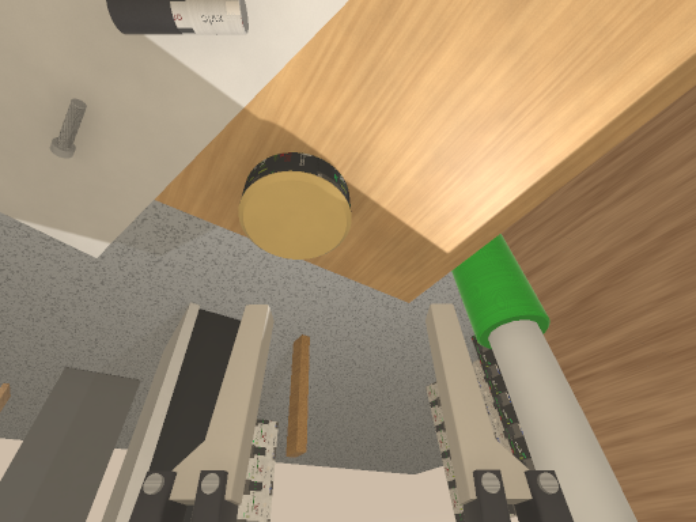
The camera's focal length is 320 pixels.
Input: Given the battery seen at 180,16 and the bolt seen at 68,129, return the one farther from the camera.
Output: the bolt
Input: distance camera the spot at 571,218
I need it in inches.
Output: 19.9 inches
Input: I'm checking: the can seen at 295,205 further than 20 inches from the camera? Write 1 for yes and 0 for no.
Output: 0
